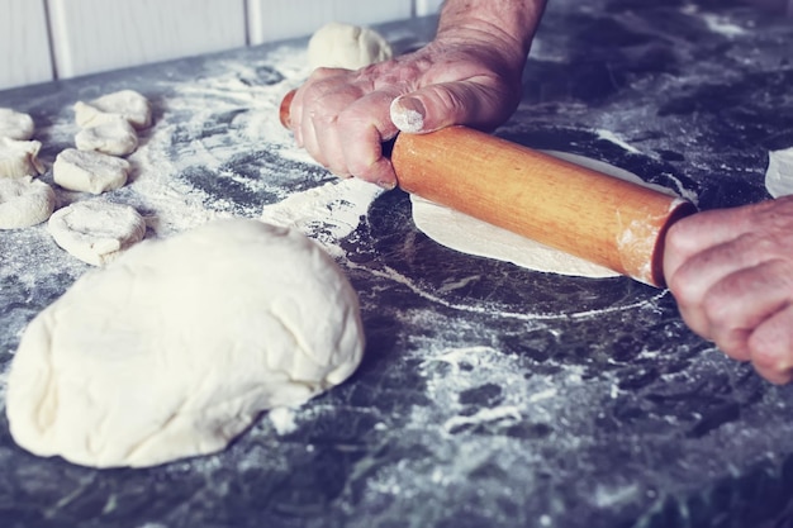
What's the actual width across the wooden rolling pin at pixel (x=539, y=195)? 6 centimeters
The ball of dough at pixel (x=184, y=346) or the wooden rolling pin at pixel (x=539, y=195), which one's closer? The ball of dough
how far between the ball of dough at pixel (x=184, y=346) and the wooden rolling pin at pixel (x=539, y=195) 30 centimeters
I need the length of the ball of dough at pixel (x=184, y=346). 24 centimeters
